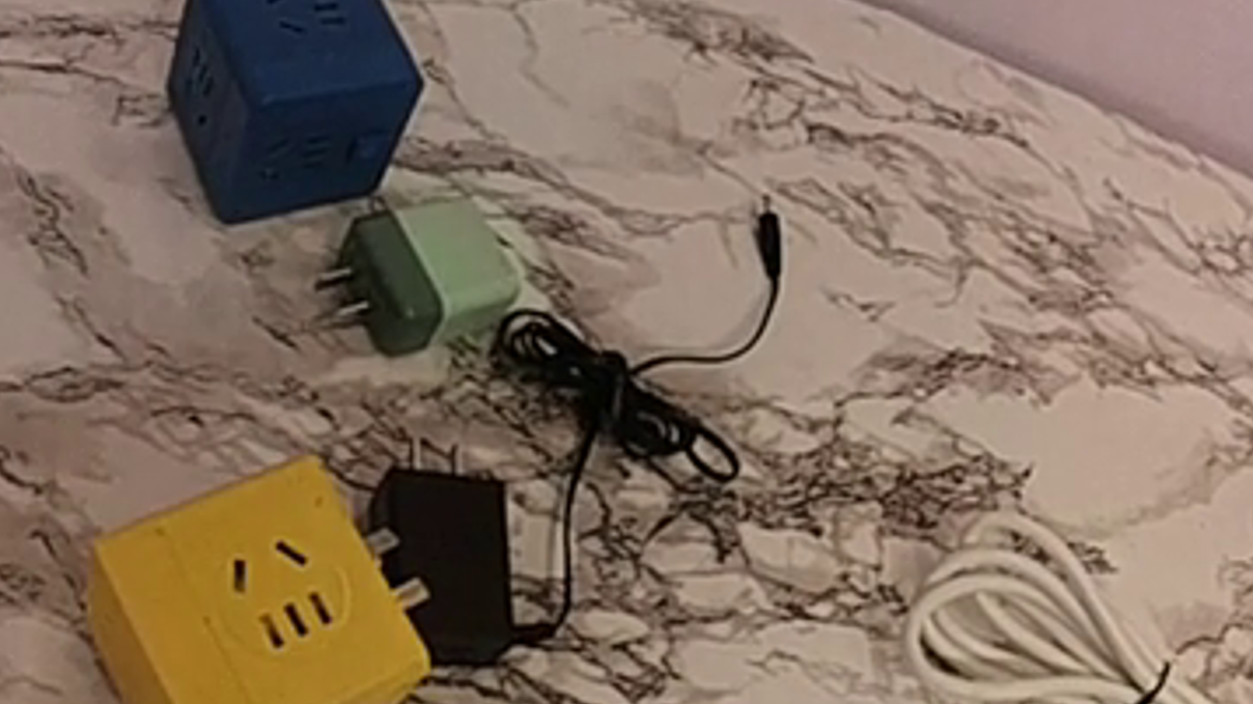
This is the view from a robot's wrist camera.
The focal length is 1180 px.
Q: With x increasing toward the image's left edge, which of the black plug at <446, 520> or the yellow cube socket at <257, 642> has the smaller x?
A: the black plug
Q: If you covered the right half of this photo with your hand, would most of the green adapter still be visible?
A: yes
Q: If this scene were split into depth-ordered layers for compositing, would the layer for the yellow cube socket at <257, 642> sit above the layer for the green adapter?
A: yes
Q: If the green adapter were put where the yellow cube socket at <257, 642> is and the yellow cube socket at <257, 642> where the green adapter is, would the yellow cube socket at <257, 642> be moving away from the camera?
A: yes
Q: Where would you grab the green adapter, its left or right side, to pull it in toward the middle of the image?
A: right
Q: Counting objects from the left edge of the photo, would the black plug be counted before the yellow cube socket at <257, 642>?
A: no
